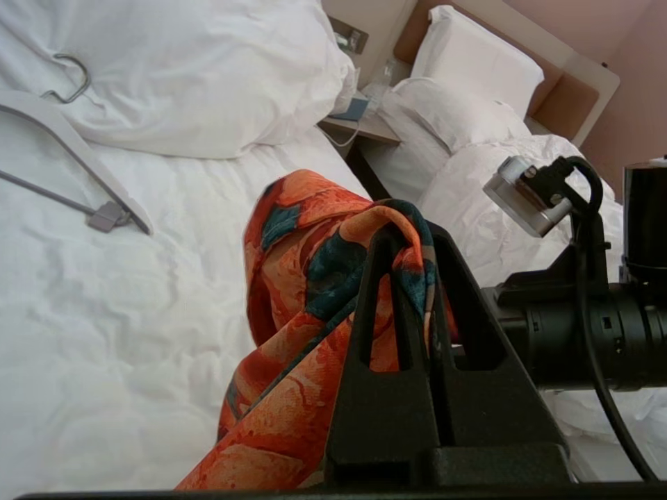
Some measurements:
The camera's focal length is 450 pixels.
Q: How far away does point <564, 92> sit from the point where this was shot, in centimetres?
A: Point <564, 92> sits about 268.3 cm away.
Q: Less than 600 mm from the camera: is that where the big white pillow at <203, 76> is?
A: no
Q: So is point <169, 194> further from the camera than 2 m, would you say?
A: no
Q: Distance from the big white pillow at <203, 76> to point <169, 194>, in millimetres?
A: Close to 230 mm.
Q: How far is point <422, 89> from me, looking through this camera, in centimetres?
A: I'd say 160.0 cm.
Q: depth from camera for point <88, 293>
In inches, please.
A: The camera is 21.9 in from point <88, 293>.
